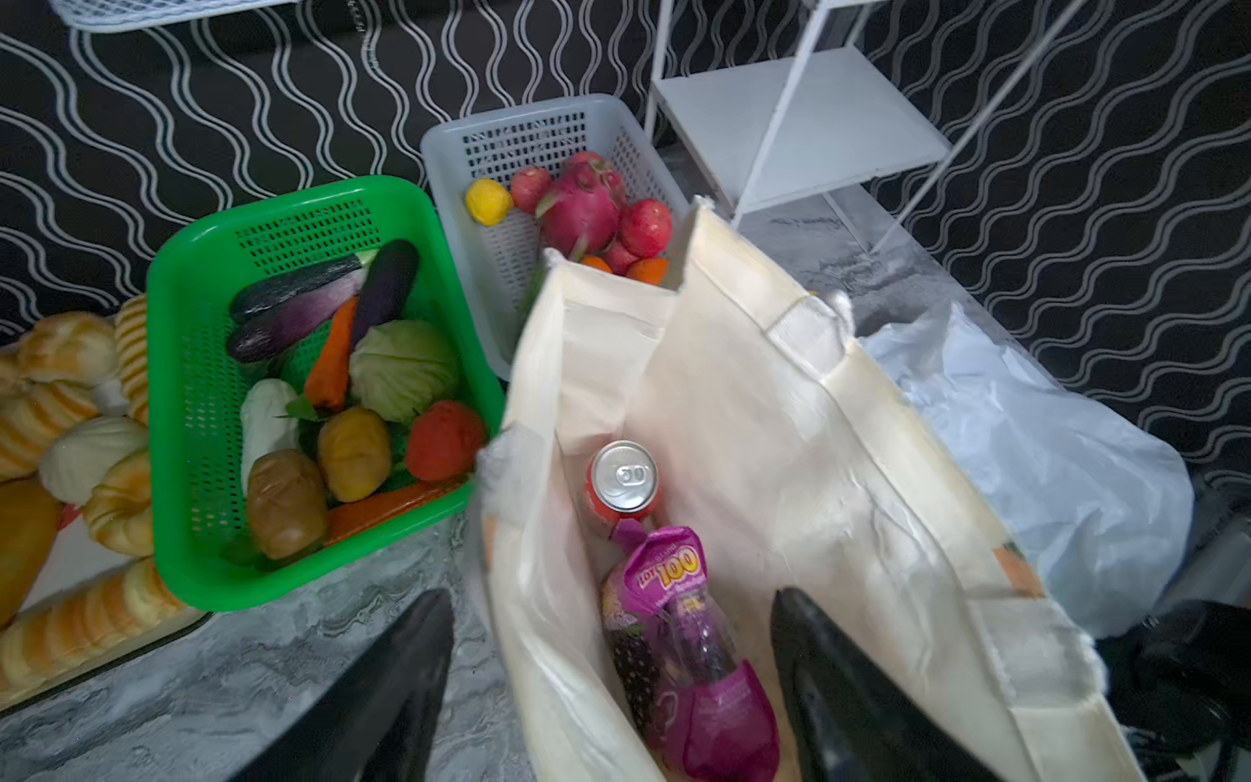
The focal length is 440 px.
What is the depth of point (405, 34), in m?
0.448
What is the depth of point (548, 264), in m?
0.217
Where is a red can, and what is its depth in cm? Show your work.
Pixel: (623, 479)
Edge pixels: (585, 497), (658, 474)
Apparent size = sqrt((658 - 585)^2 + (497 - 474)^2) = 77 px
Physical size: about 6.1 cm
Depth = focal length * physical size / apparent size = 440 * 6.1 / 77 = 34.9 cm
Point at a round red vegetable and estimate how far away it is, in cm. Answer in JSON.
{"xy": [449, 430], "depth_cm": 38.4}
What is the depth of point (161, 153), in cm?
42.0
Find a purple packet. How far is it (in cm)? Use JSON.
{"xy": [701, 709], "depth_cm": 27.7}
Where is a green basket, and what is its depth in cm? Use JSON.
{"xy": [258, 240], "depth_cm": 47.9}
